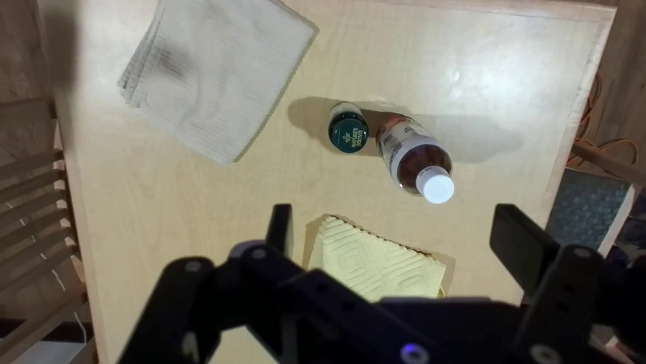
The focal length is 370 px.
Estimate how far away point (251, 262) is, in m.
0.11
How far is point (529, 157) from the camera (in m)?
0.55
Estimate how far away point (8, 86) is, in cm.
127.5
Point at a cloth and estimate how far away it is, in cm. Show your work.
Pixel: (218, 54)
Edge pixels: (148, 26), (277, 99)
Apparent span = √((277 - 148)² + (99 - 26)²) = 148 px
Real span ≈ 18.8 cm
Distance from the camera = focal length × real span / apparent span = 370 × 18.8 / 148 = 47.0 cm
